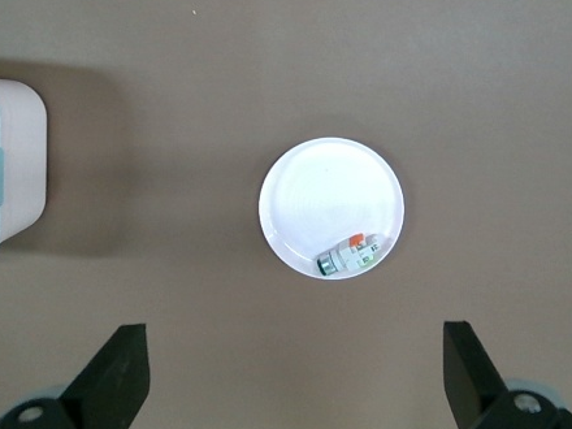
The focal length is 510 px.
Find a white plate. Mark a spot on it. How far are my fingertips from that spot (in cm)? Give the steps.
Where the fingertips would meet: at (296, 332), depth ~ 16.4 cm
White plate: at (330, 191), depth ~ 64.9 cm
Ahead = object depth - fingertip depth = 64.9 - 16.4 = 48.5 cm
Right of the fingertips ~ 1.3 cm
Down from the fingertips ~ -0.5 cm
Total distance = sqrt(ahead**2 + right**2 + down**2) = sqrt(48.5**2 + 1.3**2 + (-0.5)**2) = 48.5 cm
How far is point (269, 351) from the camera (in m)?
0.683
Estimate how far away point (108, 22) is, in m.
0.642
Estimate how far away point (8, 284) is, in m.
0.691
